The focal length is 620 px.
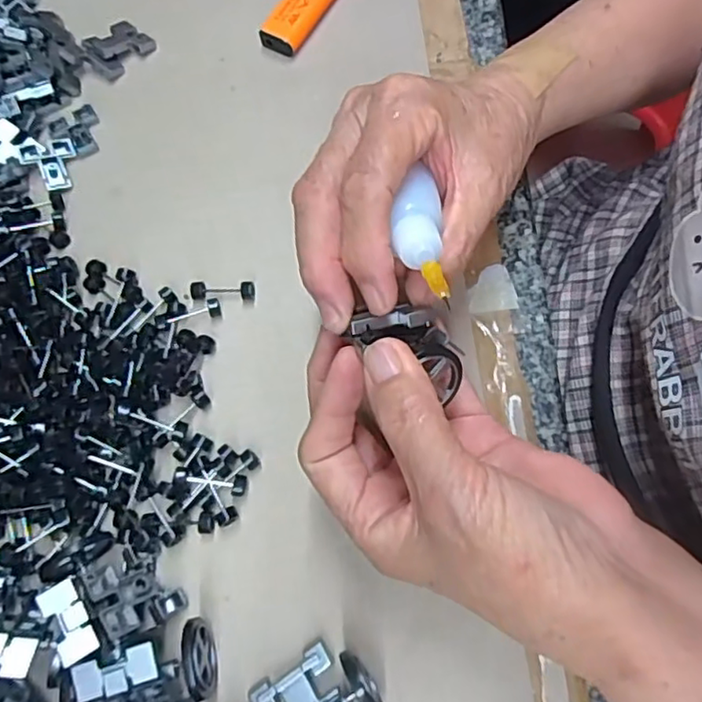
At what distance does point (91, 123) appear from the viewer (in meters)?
0.355

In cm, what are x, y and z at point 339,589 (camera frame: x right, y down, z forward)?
(-0.2, 9.7, 26.5)

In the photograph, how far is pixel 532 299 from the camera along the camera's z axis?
12.21 inches

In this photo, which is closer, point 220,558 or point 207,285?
point 220,558

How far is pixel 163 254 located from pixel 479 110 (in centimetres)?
17.3

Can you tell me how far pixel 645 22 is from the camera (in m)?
0.290

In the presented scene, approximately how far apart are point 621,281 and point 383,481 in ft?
0.607

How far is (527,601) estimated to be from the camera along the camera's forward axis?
0.607ft

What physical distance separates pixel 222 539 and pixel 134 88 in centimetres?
26.1

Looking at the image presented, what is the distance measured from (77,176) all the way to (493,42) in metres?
0.256

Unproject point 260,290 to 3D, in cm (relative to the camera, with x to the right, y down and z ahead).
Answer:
(-4.2, -3.1, 31.1)

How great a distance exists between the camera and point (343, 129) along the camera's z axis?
0.753 ft

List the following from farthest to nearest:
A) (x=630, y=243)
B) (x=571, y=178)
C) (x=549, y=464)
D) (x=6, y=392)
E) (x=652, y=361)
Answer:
1. (x=571, y=178)
2. (x=630, y=243)
3. (x=6, y=392)
4. (x=652, y=361)
5. (x=549, y=464)

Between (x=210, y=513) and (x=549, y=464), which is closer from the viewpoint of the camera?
(x=549, y=464)

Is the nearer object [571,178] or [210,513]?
[210,513]

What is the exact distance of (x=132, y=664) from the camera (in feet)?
0.770

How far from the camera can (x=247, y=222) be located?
327mm

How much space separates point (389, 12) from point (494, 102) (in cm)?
17.0

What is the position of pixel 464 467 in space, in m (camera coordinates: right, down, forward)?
(0.037, 0.035, 0.192)

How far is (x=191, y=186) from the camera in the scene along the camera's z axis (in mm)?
341

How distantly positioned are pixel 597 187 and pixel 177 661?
378 millimetres

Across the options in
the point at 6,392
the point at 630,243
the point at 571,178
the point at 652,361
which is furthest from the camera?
the point at 571,178

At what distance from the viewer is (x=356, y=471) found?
23.2 cm
